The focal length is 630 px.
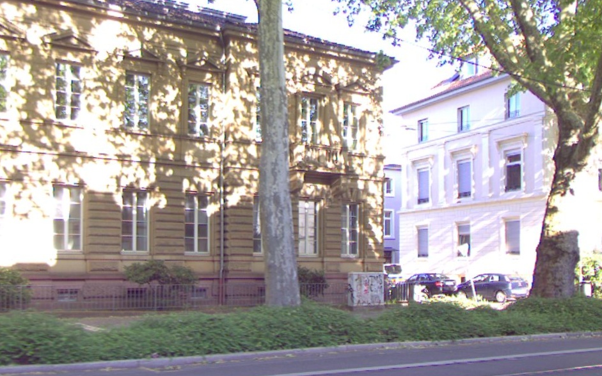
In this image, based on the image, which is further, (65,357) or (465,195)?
(465,195)

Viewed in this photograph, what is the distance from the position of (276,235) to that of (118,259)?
10.5m

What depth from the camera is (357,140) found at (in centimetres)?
2828

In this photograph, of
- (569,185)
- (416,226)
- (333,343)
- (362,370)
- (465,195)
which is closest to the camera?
(362,370)

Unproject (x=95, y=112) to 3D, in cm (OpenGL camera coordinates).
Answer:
(-730, 258, -2197)

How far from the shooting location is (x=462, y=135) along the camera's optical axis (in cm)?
4142

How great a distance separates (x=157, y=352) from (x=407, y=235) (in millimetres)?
35935

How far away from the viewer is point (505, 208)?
3800 centimetres

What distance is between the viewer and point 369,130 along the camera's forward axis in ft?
93.9

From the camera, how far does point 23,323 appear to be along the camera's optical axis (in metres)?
9.50

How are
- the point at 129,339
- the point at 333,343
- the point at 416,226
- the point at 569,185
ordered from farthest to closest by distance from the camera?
the point at 416,226 → the point at 569,185 → the point at 333,343 → the point at 129,339

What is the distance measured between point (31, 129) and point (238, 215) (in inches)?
321

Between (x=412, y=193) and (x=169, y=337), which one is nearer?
(x=169, y=337)

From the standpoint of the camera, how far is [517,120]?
125 feet

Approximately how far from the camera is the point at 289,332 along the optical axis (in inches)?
473

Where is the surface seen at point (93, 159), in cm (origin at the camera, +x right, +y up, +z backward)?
(-732, 99, -2171)

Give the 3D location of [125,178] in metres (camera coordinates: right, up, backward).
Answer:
(-6.34, 0.36, -22.29)

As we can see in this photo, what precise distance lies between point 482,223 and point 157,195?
23080 mm

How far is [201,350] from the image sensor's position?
10854 mm

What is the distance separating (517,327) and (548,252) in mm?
3780

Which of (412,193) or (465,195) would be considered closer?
(465,195)

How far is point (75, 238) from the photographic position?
24828 millimetres

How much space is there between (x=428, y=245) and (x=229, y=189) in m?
22.3
